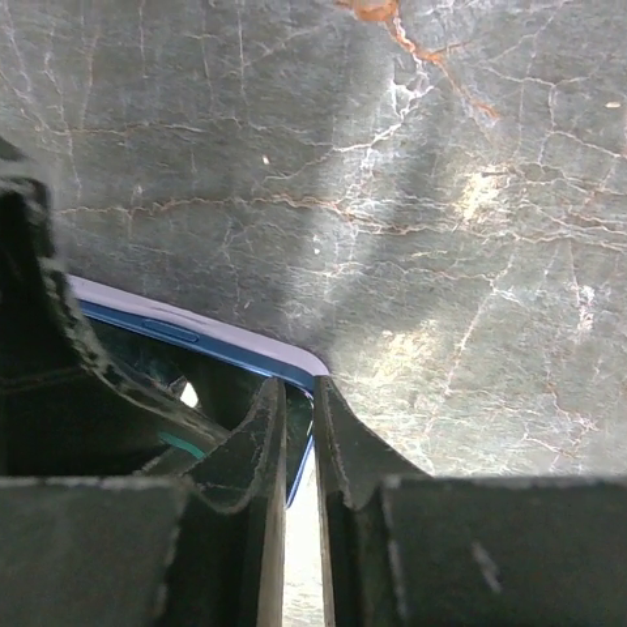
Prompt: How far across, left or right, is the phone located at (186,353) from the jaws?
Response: 1.4 in to the left

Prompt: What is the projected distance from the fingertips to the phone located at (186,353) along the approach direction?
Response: 0.5 in

